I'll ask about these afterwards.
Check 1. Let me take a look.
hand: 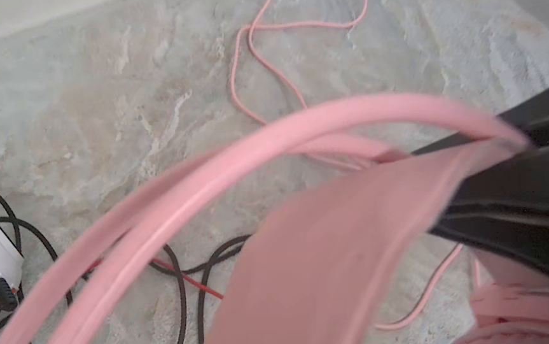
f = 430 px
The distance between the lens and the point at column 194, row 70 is 19.7 inches.
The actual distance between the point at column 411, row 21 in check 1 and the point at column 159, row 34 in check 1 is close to 12.4 inches.
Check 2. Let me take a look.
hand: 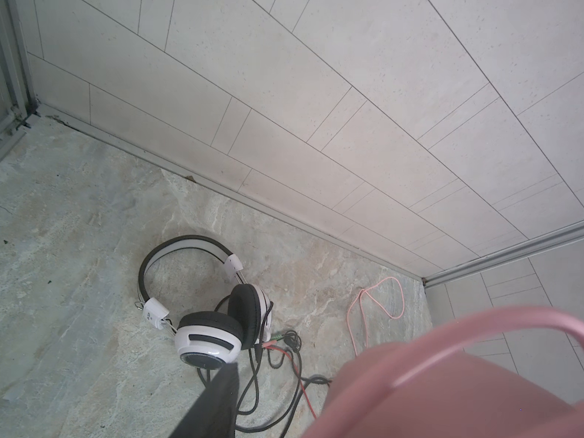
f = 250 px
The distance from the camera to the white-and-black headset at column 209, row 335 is 13.2 inches.
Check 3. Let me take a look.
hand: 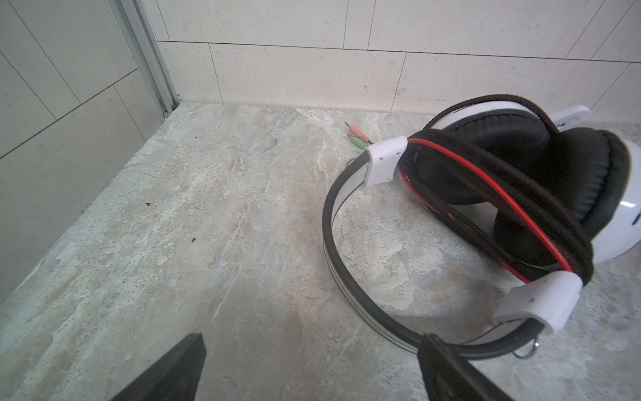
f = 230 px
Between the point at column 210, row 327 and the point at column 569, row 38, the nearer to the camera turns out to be the point at column 210, row 327.
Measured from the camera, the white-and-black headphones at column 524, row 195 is 6.2 inches away.
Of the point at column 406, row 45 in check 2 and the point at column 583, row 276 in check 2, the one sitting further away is the point at column 583, row 276 in check 2.
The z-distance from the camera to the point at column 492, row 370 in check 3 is 6.0 inches.
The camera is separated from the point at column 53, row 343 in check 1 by 2.4 inches.
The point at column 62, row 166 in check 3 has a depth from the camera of 10.0 inches.
